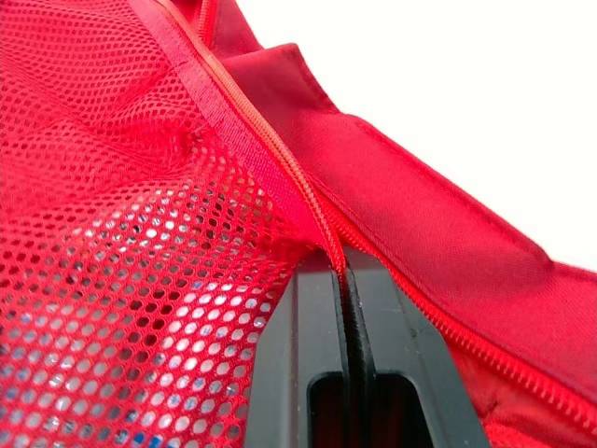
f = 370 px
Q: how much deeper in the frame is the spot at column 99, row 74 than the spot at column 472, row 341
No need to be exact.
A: 46 mm
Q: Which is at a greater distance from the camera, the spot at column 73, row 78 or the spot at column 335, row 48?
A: The spot at column 335, row 48
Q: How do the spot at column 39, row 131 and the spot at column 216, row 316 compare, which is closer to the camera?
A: The spot at column 216, row 316
